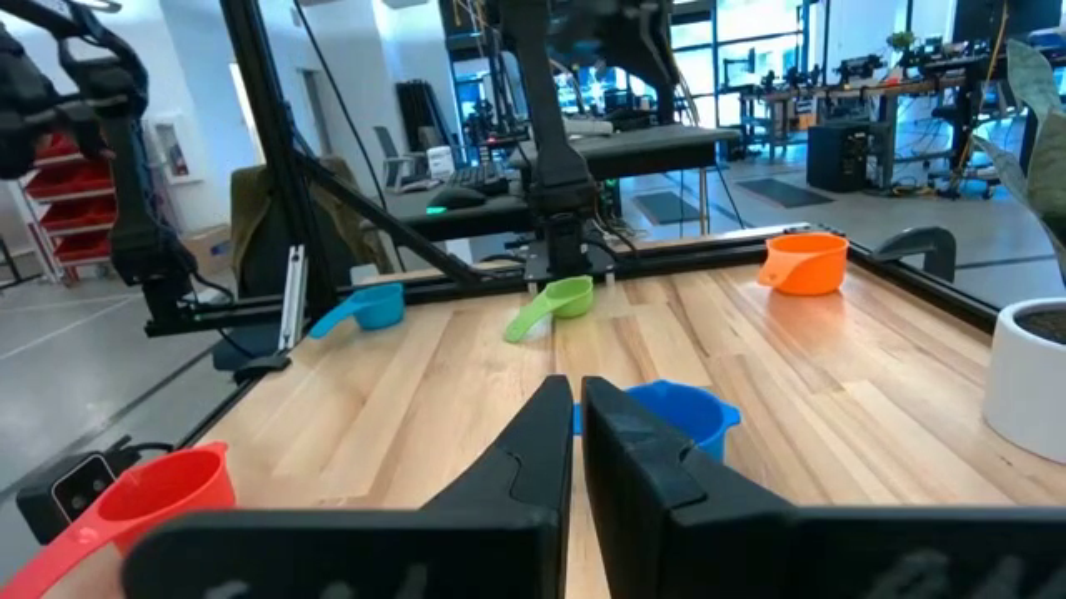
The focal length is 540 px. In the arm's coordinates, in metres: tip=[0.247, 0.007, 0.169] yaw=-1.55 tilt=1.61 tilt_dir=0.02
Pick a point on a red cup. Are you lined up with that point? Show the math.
Red cup: at (120, 513)
Spot straight below the gripper: below the image
Error right in the image ≈ -0.297 m
Error up in the image ≈ 0.189 m
Image right, in the arm's axes = (cos(yaw), sin(yaw)) = (cos(-1.55), sin(-1.55)) = (0.021, -1.000)
Image up, in the arm's axes = (-sin(yaw), cos(yaw)) = (1.000, 0.021)
Move = error right × image right + error up × image up = -0.297 × (0.021, -1.000) + 0.189 × (1.000, 0.021) = (0.183, 0.301) m
New position = tip + move = (0.247, 0.007) + (0.183, 0.301) = (0.430, 0.308) m
Length of the move = √(0.183² + 0.301²) = 0.352 m
Lined up (within 0.02 m)? 0.352 ≥ 0.02, so no
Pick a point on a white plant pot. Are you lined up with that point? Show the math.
White plant pot: at (1026, 371)
Spot straight below the gripper: below the image
Error right in the image ≈ 0.280 m
Error up in the image ≈ 0.201 m
Image right, in the arm's axes = (cos(yaw), sin(yaw)) = (cos(-1.55), sin(-1.55)) = (0.021, -1.000)
Image up, in the arm's axes = (-sin(yaw), cos(yaw)) = (1.000, 0.021)
Move = error right × image right + error up × image up = 0.280 × (0.021, -1.000) + 0.201 × (1.000, 0.021) = (0.207, -0.276) m
New position = tip + move = (0.247, 0.007) + (0.207, -0.276) = (0.454, -0.269) m
Length of the move = √(0.207² + (-0.276)²) = 0.345 m
Lined up (within 0.02 m)? 0.345 ≥ 0.02, so no
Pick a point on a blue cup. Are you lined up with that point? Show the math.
Blue cup: at (683, 405)
Spot straight below the gripper: below the image
Error right in the image ≈ 0.078 m
Error up in the image ≈ 0.232 m
Image right, in the arm's axes = (cos(yaw), sin(yaw)) = (cos(-1.55), sin(-1.55)) = (0.021, -1.000)
Image up, in the arm's axes = (-sin(yaw), cos(yaw)) = (1.000, 0.021)
Move = error right × image right + error up × image up = 0.078 × (0.021, -1.000) + 0.232 × (1.000, 0.021) = (0.234, -0.073) m
New position = tip + move = (0.247, 0.007) + (0.234, -0.073) = (0.481, -0.066) m
Length of the move = √(0.234² + (-0.073)²) = 0.245 m
Lined up (within 0.02 m)? 0.245 ≥ 0.02, so no
